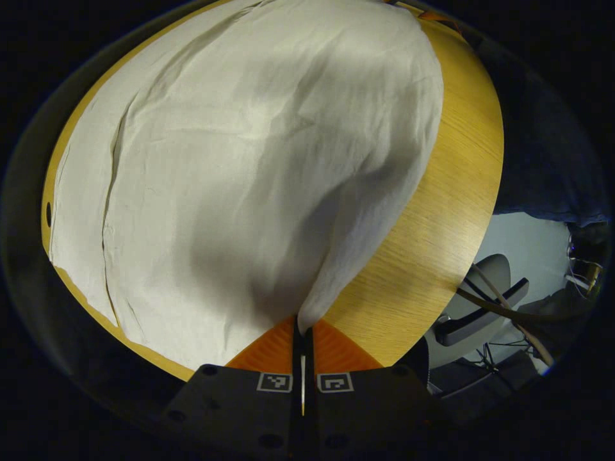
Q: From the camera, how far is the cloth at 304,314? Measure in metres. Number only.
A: 0.121
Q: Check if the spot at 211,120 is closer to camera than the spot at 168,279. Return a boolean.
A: true
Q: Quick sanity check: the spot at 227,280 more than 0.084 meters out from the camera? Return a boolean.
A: true
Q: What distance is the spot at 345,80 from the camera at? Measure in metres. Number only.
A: 0.095
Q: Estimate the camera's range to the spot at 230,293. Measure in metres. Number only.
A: 0.127
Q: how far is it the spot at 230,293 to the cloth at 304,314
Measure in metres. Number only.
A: 0.053
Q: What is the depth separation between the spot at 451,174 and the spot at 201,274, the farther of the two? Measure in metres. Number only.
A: 0.021
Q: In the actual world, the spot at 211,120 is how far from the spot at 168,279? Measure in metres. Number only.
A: 0.132
